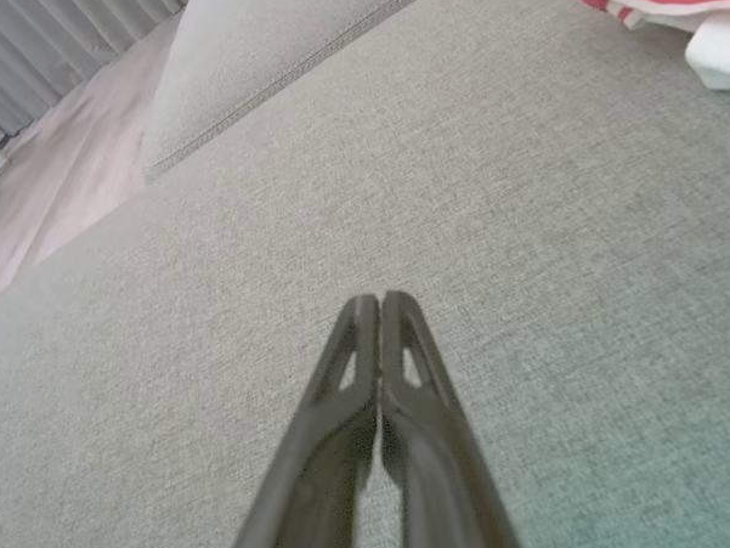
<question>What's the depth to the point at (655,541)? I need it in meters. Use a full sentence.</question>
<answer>In this image, the depth of the point at (655,541) is roughly 0.123 m.</answer>
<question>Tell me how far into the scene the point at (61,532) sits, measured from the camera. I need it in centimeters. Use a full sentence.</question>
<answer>The distance from the camera to the point at (61,532) is 21.2 cm.</answer>
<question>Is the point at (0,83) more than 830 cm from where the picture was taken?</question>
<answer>no</answer>
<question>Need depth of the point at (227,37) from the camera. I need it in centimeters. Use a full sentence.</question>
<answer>In camera coordinates, the point at (227,37) has a depth of 65.2 cm.</answer>
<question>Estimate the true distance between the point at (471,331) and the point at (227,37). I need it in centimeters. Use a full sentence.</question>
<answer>The point at (227,37) lies at a distance from the point at (471,331) of about 58.0 cm.</answer>
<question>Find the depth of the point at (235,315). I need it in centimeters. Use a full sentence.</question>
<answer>The camera sees the point at (235,315) at a depth of 23.7 cm.</answer>
